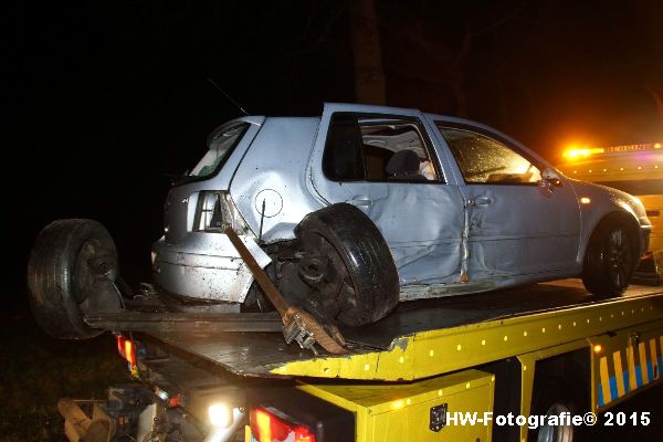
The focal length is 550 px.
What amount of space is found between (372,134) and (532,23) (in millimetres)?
11787

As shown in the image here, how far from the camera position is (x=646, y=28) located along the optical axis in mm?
18281

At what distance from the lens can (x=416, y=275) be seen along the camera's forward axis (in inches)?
136

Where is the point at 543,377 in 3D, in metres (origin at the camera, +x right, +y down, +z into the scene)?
(1.42, 1.05, 3.69)

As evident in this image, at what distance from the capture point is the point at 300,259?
9.86 feet

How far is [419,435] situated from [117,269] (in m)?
2.12

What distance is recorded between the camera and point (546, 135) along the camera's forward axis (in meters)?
23.2

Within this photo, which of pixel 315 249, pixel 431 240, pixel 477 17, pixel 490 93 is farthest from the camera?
pixel 490 93

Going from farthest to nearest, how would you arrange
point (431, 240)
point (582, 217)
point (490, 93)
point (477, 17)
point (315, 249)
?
1. point (490, 93)
2. point (477, 17)
3. point (582, 217)
4. point (431, 240)
5. point (315, 249)

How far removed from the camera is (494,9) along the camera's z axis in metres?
14.9

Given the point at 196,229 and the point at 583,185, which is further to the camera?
the point at 583,185

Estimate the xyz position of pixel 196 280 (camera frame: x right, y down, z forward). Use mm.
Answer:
(-748, 327, 3033)

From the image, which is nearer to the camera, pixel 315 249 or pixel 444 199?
pixel 315 249

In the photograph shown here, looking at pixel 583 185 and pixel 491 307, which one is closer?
pixel 491 307

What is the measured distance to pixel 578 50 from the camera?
19969 mm

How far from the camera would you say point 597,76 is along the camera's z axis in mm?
21688

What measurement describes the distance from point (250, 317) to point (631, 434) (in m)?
3.99

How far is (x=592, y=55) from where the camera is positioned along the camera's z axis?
2055 cm

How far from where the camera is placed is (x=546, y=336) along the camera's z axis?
3455 millimetres

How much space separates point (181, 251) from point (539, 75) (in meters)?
22.4

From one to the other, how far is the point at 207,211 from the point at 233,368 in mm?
1045

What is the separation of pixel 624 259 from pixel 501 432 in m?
2.19

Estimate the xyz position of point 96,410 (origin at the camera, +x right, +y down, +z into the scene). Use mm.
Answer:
(-1620, 1307, 3785)
